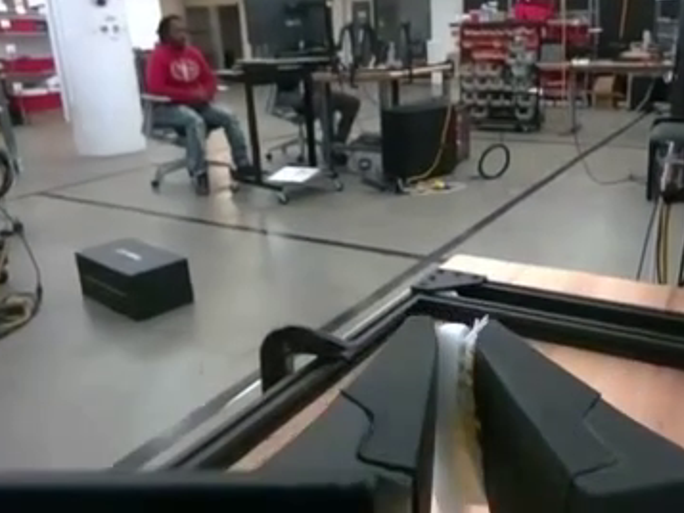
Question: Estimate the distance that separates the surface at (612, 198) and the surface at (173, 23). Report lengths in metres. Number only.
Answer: 3.30

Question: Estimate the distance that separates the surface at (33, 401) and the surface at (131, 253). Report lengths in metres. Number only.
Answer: 0.88

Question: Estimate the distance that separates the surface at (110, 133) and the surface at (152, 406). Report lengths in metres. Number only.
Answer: 4.00

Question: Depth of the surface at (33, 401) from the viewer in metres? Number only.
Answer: 2.20

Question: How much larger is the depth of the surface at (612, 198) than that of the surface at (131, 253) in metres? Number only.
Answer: 0.83

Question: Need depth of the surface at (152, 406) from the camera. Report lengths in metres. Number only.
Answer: 2.10

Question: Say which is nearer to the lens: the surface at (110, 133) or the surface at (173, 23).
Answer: surface at (173, 23)

